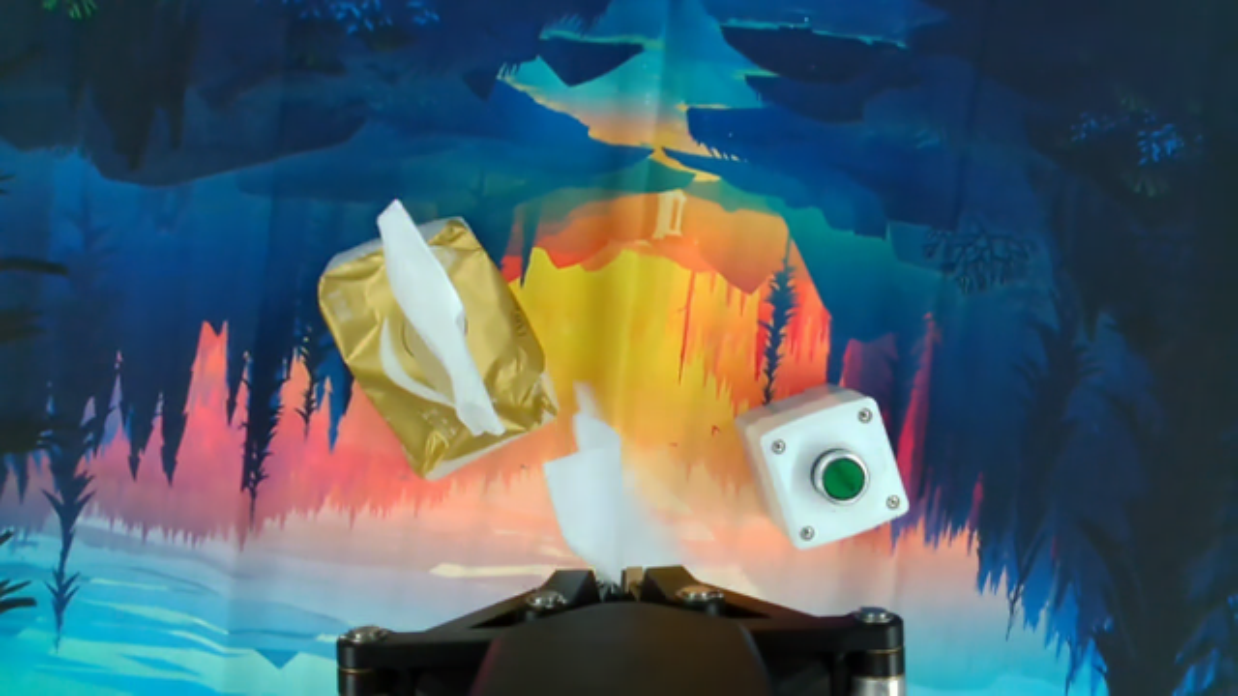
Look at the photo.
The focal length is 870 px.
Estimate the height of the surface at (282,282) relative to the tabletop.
0.000 meters
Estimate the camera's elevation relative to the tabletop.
0.543 meters
